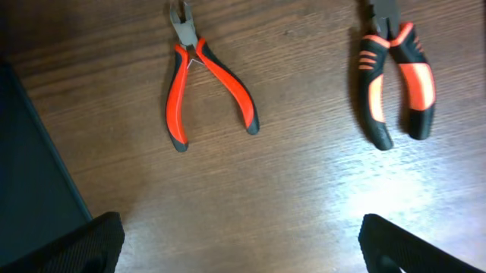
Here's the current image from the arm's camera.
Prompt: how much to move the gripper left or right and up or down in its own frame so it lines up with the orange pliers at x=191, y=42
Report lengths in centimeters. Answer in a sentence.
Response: Shift 3.6 cm to the left and 5.9 cm up.

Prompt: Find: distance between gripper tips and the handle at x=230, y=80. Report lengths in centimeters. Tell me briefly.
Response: 11.8 cm.

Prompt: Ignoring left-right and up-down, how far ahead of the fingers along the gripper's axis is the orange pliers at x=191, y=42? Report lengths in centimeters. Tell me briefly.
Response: Around 11.9 cm forward.

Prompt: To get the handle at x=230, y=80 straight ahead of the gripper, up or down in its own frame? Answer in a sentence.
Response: To aim directly at the handle at x=230, y=80, the end effector must shift, in its own frame, up.

